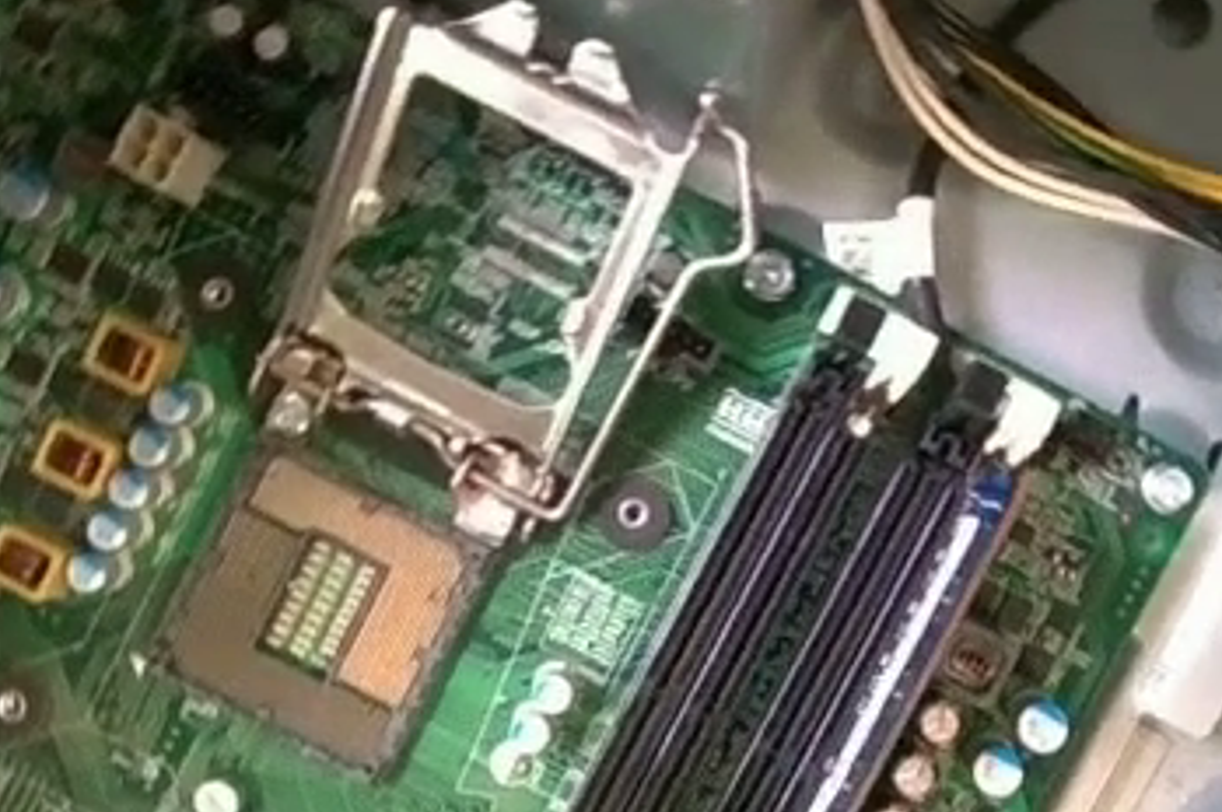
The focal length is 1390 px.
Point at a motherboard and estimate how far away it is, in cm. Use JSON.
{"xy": [250, 554], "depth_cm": 21.9}
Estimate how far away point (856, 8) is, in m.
0.22
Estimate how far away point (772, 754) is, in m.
0.22
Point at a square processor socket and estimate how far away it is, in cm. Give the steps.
Location: (320, 621)
Opposite edges: (210, 552), (434, 668)
Size in pixels = √((434 − 210)² + (668 − 552)²) = 252 px
Actual size ≈ 4.0 cm
Depth = focal length × actual size / size in pixels = 1390 × 4.0 / 252 = 22.1 cm
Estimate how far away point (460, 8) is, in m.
0.21
